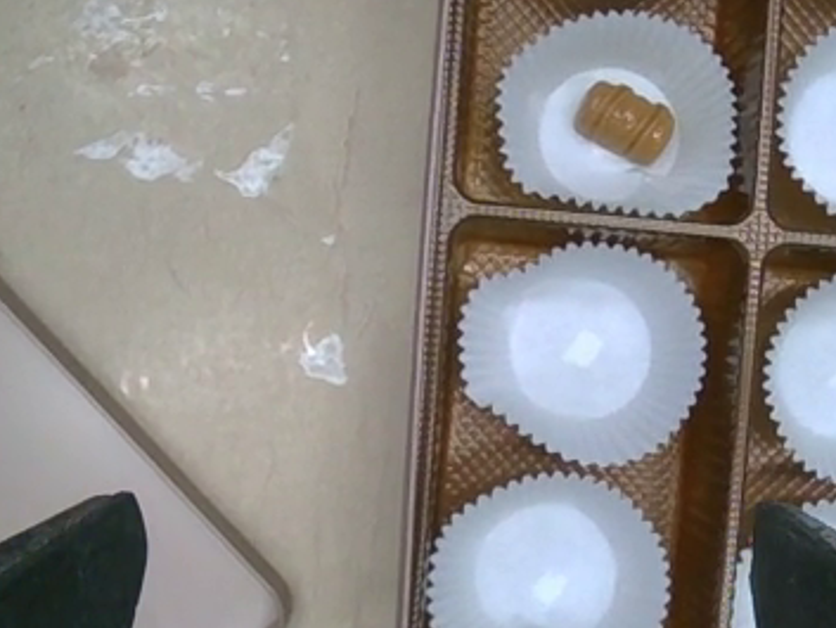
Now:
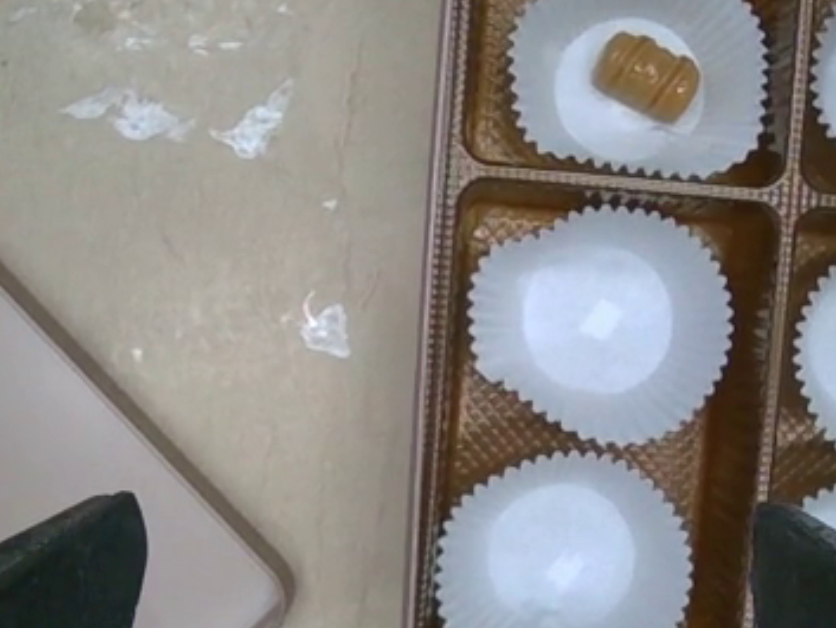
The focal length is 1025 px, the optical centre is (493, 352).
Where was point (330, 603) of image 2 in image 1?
[325, 620]
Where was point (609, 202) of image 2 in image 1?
[590, 239]
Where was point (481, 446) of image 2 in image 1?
[470, 469]
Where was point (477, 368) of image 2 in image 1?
[467, 394]
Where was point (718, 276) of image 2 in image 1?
[692, 307]
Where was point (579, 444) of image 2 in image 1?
[562, 465]
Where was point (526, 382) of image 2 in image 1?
[513, 407]
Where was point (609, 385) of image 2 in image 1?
[591, 410]
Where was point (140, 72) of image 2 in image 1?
[151, 116]
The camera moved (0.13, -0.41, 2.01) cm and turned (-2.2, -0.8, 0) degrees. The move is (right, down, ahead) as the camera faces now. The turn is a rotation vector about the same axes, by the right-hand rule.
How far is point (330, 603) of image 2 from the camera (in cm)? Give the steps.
In image 1: (325, 620)
Lens distortion: small
With the camera's turn undone = (325, 620) rotated by (2.2, 0.8, 0) degrees = (341, 578)
Shift in y = 578 - 603 = -25 px
Pixels from centre = 578 - 352 = 226 px
Depth = (focal length · move down - pixels from centre · move ahead) / shift = (1025 · (-0.41) - 226 · 2.01) / (-25) = (-420.25 - 454.26) / (-25) = -874.51 / (-25) = 35.0 cm
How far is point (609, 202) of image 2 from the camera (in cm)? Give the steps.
In image 1: (590, 239)
Lens distortion: small
With the camera's turn undone = (590, 239) rotated by (2.2, 0.8, 0) degrees = (605, 199)
Shift in x = 605 - 609 = -4 px, too small to triangulate
Depth by eye ≈ 30.4 cm
